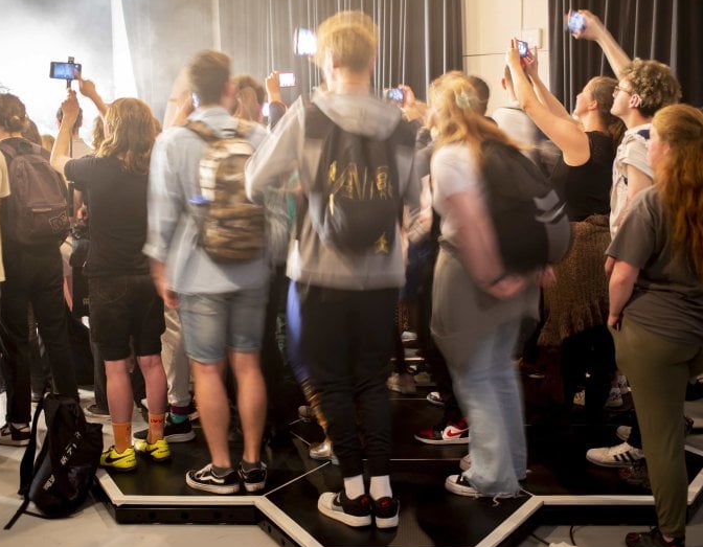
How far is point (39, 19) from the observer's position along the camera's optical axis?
6.51 meters

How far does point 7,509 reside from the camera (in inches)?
103

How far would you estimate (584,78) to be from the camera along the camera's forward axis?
4952mm

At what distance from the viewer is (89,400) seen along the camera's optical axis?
12.5 ft

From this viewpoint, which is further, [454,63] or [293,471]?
[454,63]

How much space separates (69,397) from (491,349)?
5.00 ft

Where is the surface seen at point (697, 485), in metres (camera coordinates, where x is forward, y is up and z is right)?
(2.57, -0.74, 1.21)

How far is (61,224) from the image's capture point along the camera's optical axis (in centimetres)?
311

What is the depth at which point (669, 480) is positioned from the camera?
2.08 m

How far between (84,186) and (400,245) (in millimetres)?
1282

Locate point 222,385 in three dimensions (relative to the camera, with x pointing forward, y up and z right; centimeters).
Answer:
(244, -37, -43)

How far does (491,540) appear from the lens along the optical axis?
2210 mm

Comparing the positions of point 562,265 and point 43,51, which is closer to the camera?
point 562,265

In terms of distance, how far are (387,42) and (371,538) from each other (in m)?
4.83

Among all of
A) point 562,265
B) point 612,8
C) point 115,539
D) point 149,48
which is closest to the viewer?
point 115,539

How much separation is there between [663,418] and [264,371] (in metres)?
1.50

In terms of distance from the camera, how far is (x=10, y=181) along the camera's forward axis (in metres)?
3.02

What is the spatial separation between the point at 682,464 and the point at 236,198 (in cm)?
152

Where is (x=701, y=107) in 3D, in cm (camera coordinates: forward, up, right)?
(430, 98, 205)

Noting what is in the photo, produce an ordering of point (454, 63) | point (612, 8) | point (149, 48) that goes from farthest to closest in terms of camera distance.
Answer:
point (149, 48) > point (454, 63) > point (612, 8)

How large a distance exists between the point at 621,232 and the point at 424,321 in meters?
1.31

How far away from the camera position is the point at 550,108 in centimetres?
299
